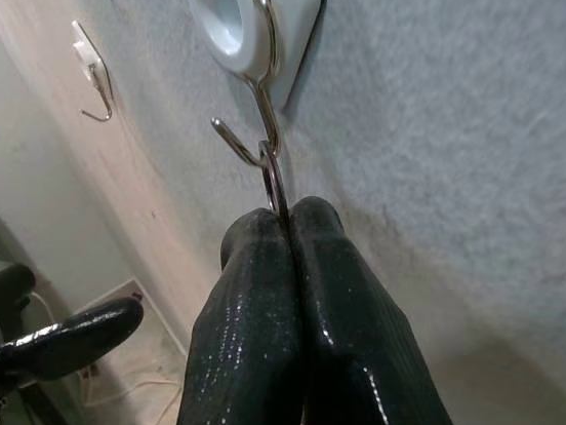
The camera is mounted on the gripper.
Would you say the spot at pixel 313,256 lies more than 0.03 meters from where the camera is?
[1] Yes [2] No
[1] Yes
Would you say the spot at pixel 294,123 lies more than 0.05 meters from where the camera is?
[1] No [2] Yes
[2] Yes
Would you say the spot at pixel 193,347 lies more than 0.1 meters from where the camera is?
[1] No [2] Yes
[1] No
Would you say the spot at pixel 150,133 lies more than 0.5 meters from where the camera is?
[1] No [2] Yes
[1] No
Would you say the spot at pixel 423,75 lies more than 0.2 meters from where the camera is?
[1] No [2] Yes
[1] No
